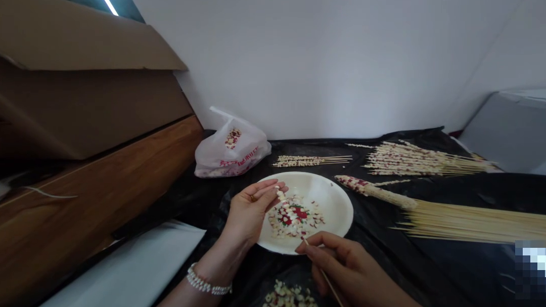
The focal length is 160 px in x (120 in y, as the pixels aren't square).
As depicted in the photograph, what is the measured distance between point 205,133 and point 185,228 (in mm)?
474

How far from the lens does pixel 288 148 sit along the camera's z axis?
0.61 m

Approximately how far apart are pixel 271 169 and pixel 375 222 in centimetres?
31.5

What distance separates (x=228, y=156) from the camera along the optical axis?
0.43 meters

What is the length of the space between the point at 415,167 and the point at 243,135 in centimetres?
48.4

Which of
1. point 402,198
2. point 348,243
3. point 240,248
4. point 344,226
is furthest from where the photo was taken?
point 402,198

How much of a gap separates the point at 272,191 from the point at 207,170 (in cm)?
27.6

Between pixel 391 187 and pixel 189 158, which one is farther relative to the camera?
pixel 189 158

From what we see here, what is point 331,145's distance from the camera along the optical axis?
0.61 m

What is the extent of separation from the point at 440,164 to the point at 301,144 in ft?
1.35

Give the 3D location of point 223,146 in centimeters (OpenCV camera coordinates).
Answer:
(-12.8, -2.4, 41.7)

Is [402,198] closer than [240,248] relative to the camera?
No

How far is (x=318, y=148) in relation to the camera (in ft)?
1.92

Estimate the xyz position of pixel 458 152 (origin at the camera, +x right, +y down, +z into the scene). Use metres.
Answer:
(0.561, -0.005, 0.456)

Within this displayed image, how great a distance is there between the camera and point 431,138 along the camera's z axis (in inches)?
20.38

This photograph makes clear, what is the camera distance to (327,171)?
1.536ft

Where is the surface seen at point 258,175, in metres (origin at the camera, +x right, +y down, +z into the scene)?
(-0.045, 0.093, 0.506)

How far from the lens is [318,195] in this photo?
0.39 m

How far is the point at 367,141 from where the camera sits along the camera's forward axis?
59.9 cm

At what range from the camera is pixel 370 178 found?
42.4 cm

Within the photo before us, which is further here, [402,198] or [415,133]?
[415,133]

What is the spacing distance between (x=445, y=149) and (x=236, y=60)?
83.2 cm

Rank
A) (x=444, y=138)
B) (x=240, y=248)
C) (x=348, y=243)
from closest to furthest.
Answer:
(x=348, y=243) → (x=240, y=248) → (x=444, y=138)
